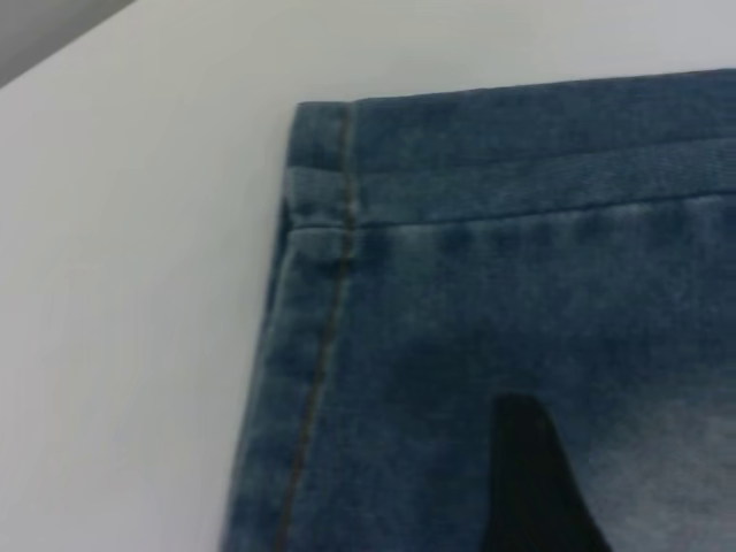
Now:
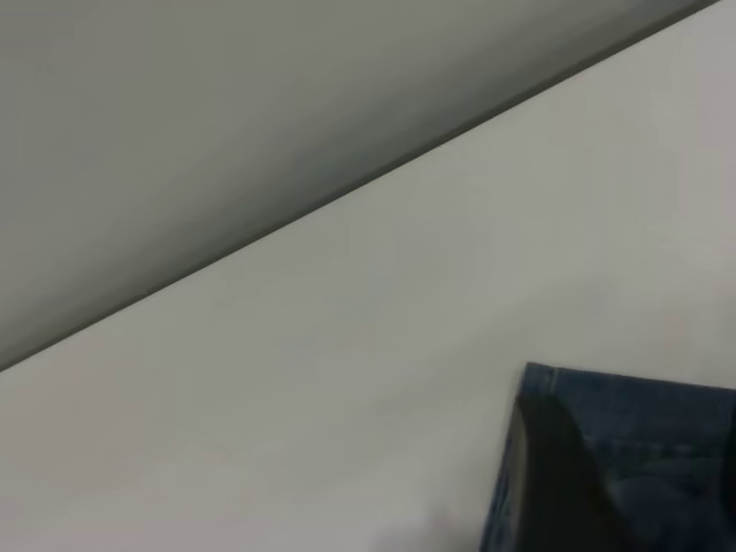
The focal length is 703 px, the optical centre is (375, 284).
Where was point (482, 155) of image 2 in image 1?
out of view
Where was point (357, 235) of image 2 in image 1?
out of view
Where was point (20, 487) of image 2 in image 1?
out of view
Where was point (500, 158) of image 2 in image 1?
out of view
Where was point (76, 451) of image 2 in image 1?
out of view
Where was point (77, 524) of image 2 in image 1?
out of view
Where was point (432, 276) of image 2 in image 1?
out of view
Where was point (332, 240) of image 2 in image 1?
out of view
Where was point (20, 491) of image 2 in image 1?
out of view
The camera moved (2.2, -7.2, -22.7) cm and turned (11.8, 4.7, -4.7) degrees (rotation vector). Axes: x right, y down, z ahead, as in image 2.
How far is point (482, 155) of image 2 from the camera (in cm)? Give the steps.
In image 1: out of view, so can't triangulate
Depth by eye ≈ 46.0 cm
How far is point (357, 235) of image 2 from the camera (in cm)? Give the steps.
In image 1: out of view, so can't triangulate
Depth by eye ≈ 45.7 cm
